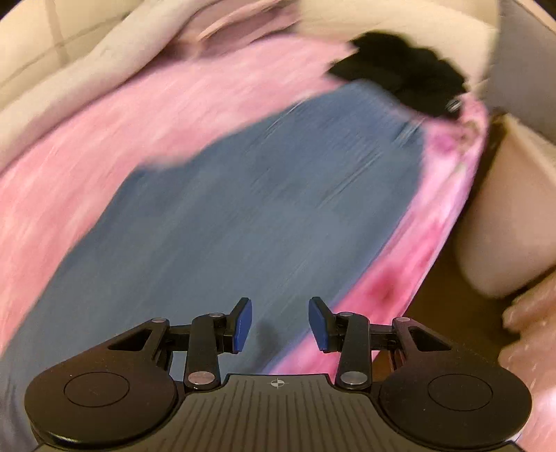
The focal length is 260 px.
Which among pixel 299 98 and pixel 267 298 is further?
pixel 299 98

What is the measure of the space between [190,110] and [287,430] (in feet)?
1.658

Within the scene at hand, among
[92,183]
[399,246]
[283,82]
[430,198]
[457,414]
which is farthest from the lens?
[283,82]

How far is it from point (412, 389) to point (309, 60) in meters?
0.727

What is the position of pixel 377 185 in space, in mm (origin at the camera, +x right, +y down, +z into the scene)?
(102, -54, 252)

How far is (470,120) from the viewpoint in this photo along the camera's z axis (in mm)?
394

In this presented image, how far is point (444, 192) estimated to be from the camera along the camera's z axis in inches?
11.42

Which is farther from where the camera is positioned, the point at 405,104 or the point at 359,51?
the point at 359,51

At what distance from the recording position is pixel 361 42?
18.40 inches

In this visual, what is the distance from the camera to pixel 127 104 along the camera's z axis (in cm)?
48.0

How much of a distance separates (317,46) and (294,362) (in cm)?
84.6

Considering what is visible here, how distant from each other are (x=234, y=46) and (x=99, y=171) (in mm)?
593

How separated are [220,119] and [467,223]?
32.78 inches

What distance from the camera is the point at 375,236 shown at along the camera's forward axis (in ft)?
0.758

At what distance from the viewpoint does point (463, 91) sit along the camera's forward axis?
0.392 m

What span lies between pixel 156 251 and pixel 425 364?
227mm

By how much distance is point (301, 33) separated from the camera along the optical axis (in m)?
0.743

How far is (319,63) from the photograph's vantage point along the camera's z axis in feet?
1.819

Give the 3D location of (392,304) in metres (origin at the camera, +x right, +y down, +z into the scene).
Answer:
(0.104, 0.061, 0.217)

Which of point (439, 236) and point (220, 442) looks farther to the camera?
point (439, 236)

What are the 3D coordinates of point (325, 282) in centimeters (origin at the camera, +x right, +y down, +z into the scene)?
(3.8, 3.6, 20.6)

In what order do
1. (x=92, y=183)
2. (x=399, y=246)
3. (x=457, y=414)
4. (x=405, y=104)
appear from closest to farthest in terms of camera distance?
(x=457, y=414), (x=399, y=246), (x=92, y=183), (x=405, y=104)

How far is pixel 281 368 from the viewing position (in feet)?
0.582
